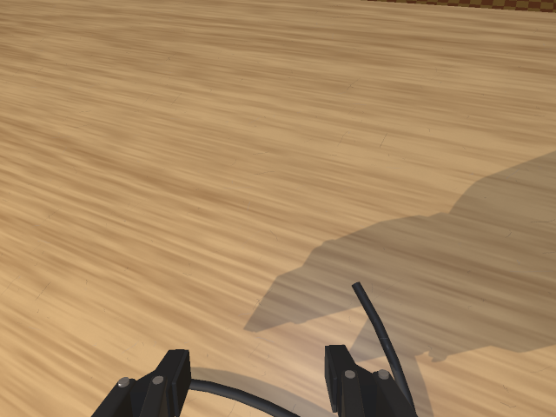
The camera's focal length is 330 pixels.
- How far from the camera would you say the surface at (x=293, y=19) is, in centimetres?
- 33.5 centimetres.
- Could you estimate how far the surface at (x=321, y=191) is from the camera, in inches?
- 9.3 inches.
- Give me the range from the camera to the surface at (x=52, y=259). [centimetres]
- 24.8 centimetres.
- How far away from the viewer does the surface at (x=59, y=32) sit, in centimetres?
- 40.4 centimetres.
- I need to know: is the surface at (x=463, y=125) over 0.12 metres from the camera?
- Yes.
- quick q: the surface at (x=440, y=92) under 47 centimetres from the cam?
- Yes.
